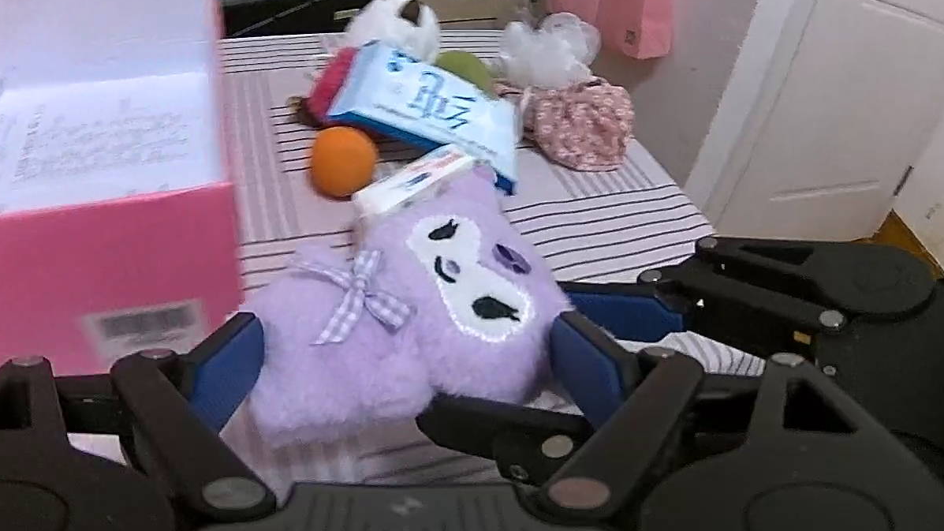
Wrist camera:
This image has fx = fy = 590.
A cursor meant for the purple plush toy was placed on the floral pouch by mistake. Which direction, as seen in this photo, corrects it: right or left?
left
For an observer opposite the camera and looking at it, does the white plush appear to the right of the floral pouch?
yes
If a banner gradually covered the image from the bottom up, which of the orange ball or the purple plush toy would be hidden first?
the purple plush toy
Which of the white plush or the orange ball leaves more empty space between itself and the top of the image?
the orange ball
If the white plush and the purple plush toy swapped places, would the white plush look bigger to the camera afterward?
yes
